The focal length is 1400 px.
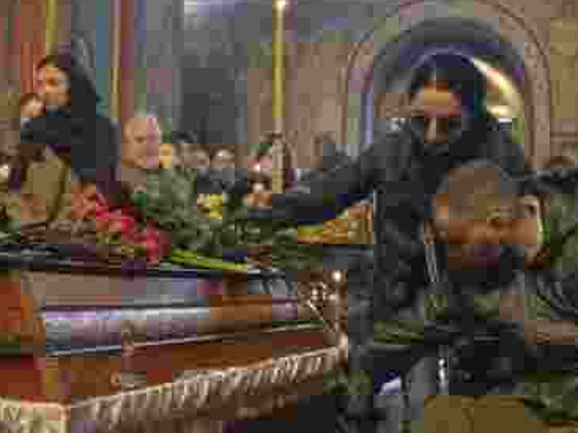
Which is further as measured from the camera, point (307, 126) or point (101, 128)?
point (307, 126)

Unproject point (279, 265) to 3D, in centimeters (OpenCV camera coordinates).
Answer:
(-3, 16, 458)

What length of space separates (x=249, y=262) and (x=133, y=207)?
19.6 inches

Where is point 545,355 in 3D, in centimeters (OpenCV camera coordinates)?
(63, 34, 349)

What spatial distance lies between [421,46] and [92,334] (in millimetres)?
17591

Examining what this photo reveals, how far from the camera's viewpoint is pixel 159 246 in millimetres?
3363

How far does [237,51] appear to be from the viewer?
2014 cm

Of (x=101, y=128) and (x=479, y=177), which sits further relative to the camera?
(x=101, y=128)

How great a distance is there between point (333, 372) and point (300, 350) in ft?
0.99

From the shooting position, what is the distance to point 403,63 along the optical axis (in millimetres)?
20163

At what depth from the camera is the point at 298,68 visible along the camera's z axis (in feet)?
65.0

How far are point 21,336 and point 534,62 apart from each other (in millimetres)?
17345

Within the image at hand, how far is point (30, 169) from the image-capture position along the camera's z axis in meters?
4.82

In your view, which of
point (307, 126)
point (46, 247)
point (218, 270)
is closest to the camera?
point (46, 247)

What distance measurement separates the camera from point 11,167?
16.7 feet

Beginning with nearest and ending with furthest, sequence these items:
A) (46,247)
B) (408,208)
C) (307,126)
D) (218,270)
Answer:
(46,247), (218,270), (408,208), (307,126)

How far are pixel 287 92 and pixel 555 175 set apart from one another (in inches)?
628

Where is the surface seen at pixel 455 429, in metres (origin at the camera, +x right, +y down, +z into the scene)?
(0.39, 0.50, 3.30)

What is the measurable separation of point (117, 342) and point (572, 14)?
1722 centimetres

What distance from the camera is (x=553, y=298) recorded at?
3496mm

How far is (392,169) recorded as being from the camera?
15.0ft

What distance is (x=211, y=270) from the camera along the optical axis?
367 cm
